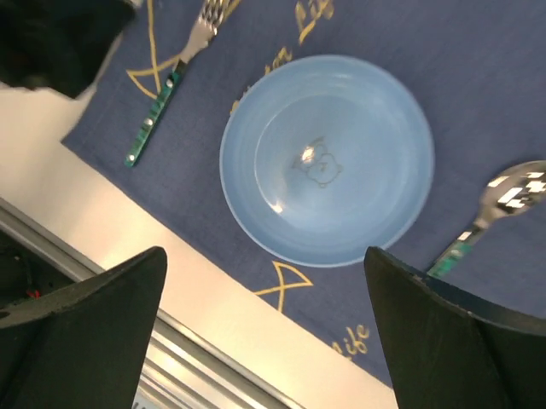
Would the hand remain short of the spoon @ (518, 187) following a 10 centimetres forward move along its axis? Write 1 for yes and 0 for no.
1
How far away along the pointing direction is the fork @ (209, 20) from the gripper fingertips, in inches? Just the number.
11
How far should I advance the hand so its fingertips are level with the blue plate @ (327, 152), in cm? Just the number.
18
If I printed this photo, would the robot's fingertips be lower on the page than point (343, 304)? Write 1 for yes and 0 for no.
0
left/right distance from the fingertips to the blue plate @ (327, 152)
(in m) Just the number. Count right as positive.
0.06
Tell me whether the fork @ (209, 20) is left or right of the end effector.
left
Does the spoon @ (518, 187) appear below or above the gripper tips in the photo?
above
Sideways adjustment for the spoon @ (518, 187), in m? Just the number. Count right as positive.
0.23
